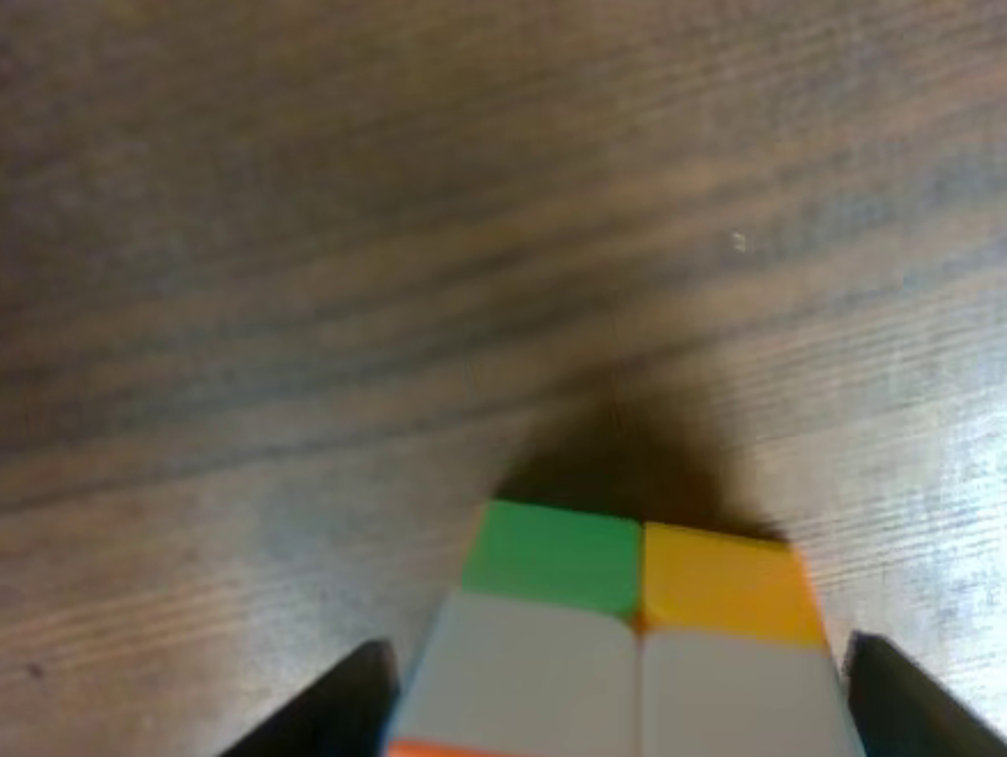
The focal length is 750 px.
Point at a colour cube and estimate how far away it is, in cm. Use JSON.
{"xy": [621, 698], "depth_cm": 7.7}
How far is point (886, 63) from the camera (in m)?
0.094
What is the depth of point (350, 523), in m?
0.121
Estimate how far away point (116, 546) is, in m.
0.125
